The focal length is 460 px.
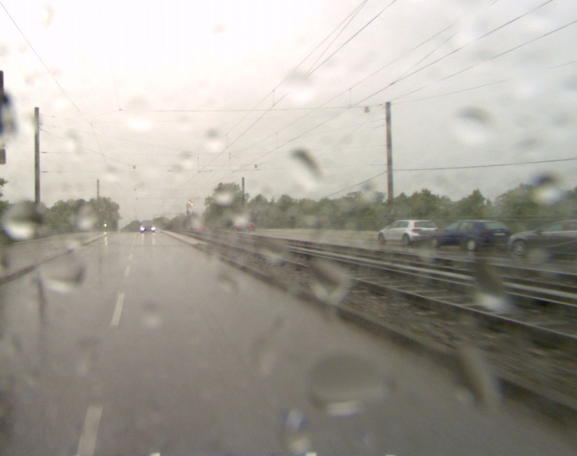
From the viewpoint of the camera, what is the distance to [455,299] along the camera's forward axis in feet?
31.7

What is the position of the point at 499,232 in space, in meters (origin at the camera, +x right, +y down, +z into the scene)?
(8.63, 0.19, 23.92)

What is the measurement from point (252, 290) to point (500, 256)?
1677 cm

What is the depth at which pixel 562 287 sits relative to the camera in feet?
37.9

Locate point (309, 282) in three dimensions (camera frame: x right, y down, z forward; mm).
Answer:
(317, 1269, 11460)

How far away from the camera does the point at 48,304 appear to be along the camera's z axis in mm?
8445

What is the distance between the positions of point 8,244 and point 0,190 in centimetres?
351

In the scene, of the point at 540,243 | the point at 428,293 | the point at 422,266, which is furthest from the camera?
the point at 540,243

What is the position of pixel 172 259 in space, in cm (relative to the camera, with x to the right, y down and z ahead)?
(-459, 125, 1735)

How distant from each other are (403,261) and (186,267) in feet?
23.4

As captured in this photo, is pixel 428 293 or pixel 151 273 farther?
pixel 151 273

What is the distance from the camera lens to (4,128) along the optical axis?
1282 cm

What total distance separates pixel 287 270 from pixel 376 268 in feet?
7.63

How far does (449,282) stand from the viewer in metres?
11.0

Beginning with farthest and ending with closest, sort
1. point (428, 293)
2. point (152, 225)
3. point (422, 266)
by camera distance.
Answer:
point (152, 225), point (422, 266), point (428, 293)

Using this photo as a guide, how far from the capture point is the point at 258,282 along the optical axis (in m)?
11.5

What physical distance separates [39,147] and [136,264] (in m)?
25.6

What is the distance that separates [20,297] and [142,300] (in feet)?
9.69

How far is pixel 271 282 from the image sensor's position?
10703mm

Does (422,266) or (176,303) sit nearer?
(176,303)

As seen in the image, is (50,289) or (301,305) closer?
(301,305)

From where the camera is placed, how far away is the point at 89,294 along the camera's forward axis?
9724mm

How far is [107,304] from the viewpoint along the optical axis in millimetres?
8631
